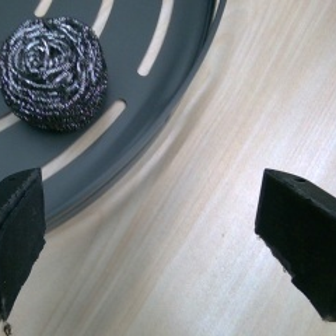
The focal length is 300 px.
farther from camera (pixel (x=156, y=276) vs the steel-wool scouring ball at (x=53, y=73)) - Pixel (x=156, y=276).
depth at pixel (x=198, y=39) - 20.7 cm.
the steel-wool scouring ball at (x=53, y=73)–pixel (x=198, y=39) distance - 10.8 cm.
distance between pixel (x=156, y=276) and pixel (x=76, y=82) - 11.2 cm.
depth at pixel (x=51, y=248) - 16.3 cm.
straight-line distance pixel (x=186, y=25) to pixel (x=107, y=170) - 11.3 cm.
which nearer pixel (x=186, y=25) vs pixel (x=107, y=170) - Pixel (x=107, y=170).
